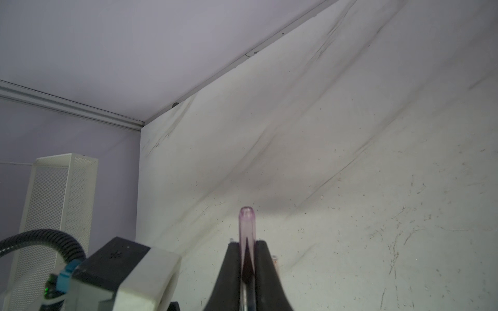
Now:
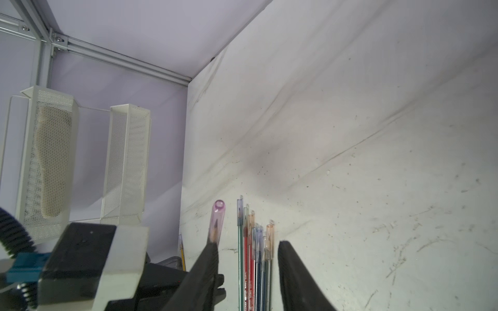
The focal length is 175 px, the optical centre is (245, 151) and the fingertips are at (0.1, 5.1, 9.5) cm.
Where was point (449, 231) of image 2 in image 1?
[419, 223]
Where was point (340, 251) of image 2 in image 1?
[347, 264]
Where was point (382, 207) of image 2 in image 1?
[371, 216]
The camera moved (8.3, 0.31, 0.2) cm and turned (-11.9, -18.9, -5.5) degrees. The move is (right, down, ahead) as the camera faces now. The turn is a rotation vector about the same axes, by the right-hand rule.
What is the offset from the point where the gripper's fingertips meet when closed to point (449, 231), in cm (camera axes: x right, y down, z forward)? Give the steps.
Same point in image 1: (419, 223)
Lens distortion: small
Without the rotation = (419, 223) rotated by (11.9, 18.9, 5.5) degrees = (553, 236)
Shift in x = 553 - 449 = 104 px
Pixels from centre = 553 - 245 = 308 px
Depth = (focal length · move right - pixels from centre · move ahead) / shift = (175 · 8.3 - 308 · 0.2) / 104 = (1452.5 - 61.6) / 104 = 1390.9 / 104 = 13.4 cm
Right of the camera ≈ 15.7 cm
Down from the camera ≈ 5.8 cm
Offset = (right, down, depth) - fingertips = (15.7, 5.8, 13.4) - (0.1, 5.1, 9.5) = (15.6, 0.7, 3.9) cm
Is that point where the fingertips would close? no
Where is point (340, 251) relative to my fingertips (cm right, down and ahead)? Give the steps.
Same point in image 1: (347, 264)
Lens distortion: small
Without the rotation = (347, 264) rotated by (11.9, 18.9, 5.5) degrees = (412, 253)
Shift in x = 412 - 340 = 72 px
Pixels from centre = 412 - 245 = 167 px
Depth = (focal length · move right - pixels from centre · move ahead) / shift = (175 · 8.3 - 167 · 0.2) / 72 = (1452.5 - 33.4) / 72 = 1419.1 / 72 = 19.7 cm
Right of the camera ≈ 10.7 cm
Down from the camera ≈ 10.5 cm
Offset = (right, down, depth) - fingertips = (10.7, 10.5, 19.7) - (0.1, 5.1, 9.5) = (10.6, 5.4, 10.2) cm
Is that point where the fingertips would close? no
